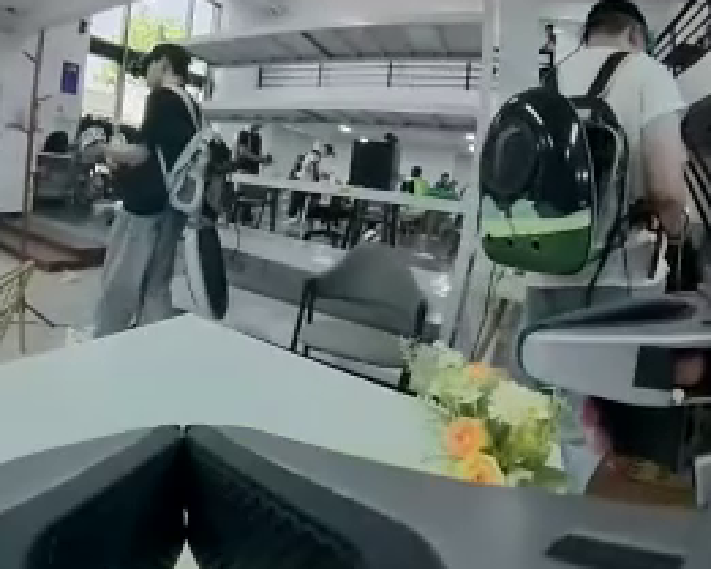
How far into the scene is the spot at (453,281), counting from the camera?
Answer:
The camera is 1.99 m from the spot at (453,281).
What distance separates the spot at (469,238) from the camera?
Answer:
It's roughly 1.93 m from the lens.
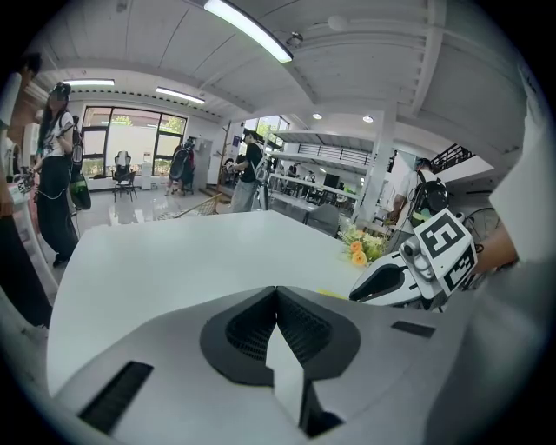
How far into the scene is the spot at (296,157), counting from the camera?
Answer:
The camera is 2.23 m from the spot at (296,157).
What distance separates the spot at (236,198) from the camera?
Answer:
It's roughly 1.92 m from the lens.
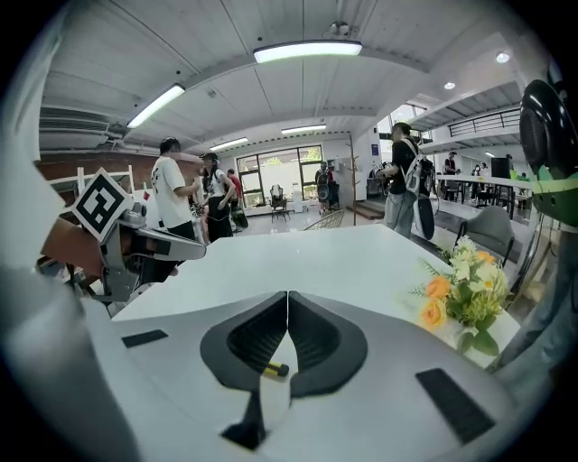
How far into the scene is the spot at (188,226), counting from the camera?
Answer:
The camera is 1.11 m from the spot at (188,226).
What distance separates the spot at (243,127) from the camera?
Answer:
It's roughly 2.99 m from the lens.
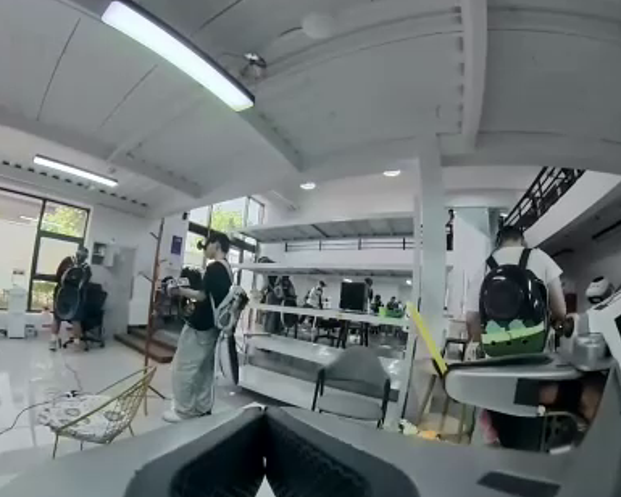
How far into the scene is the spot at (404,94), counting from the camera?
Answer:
The camera is 2.07 m from the spot at (404,94).
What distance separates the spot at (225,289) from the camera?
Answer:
It's roughly 1.74 m from the lens.
